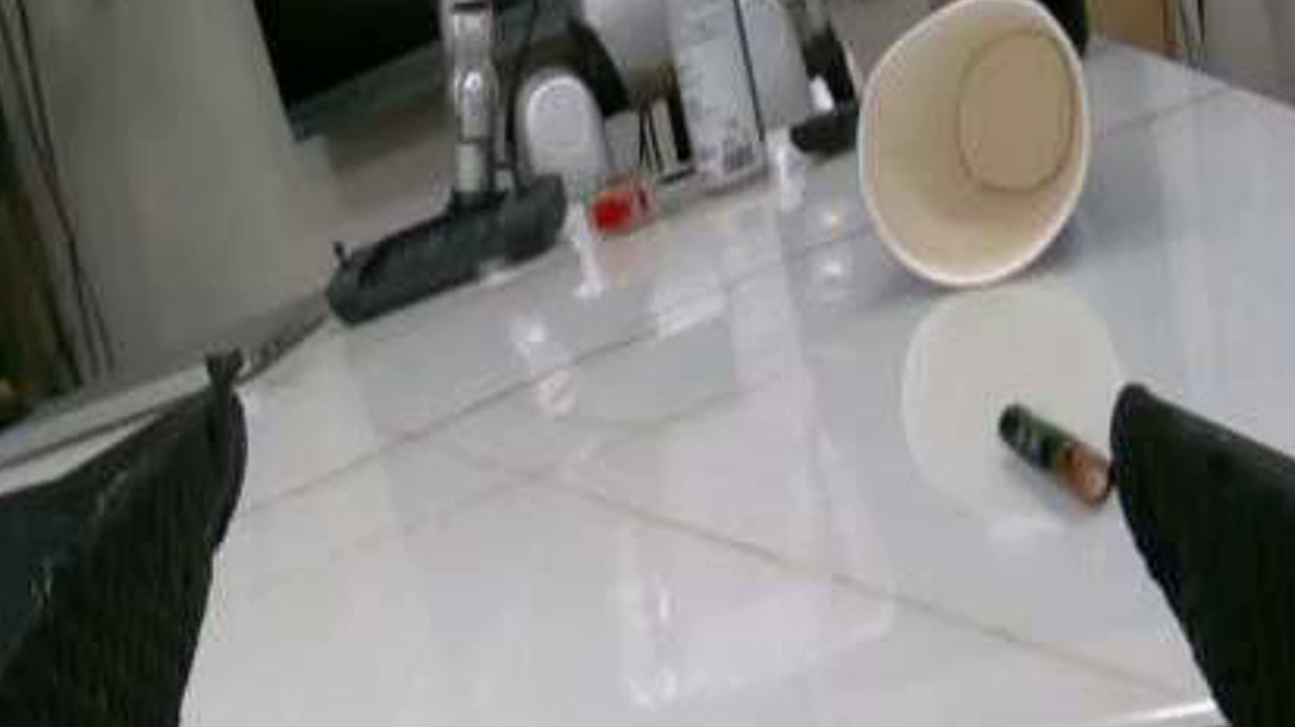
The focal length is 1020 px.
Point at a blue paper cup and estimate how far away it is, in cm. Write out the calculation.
Location: (979, 139)
Edges: (860, 139), (1089, 139)
Apparent size = 1089 - 860 = 229 px
True size ≈ 8.6 cm
Distance = focal length * true size / apparent size = 1020 * 8.6 / 229 = 38.3 cm
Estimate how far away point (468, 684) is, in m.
0.294
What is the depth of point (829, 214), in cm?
59.3
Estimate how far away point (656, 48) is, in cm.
109.9
